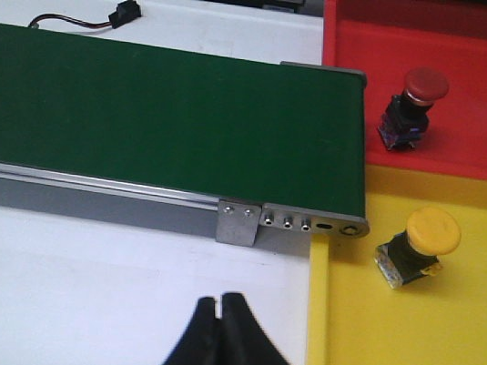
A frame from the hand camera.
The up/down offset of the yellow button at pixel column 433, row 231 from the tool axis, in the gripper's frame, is 6 centimetres down.
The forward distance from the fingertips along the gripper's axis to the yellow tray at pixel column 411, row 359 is 19 centimetres.
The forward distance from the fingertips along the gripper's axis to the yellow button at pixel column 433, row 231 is 20 centimetres.
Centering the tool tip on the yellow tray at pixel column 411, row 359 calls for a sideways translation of 15 centimetres right.
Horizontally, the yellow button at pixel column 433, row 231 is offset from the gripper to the right.
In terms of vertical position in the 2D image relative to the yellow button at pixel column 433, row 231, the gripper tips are further down.
